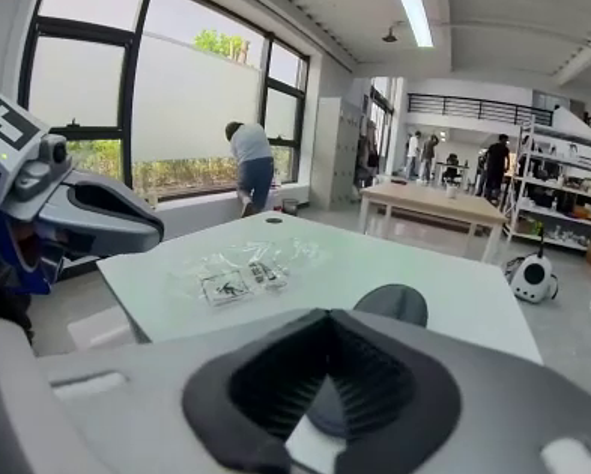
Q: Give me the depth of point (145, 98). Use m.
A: approximately 1.75 metres
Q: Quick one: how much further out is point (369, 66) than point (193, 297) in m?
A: approximately 3.11 metres
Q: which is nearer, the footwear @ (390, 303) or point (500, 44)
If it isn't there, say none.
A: the footwear @ (390, 303)
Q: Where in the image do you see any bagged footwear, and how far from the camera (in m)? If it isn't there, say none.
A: none
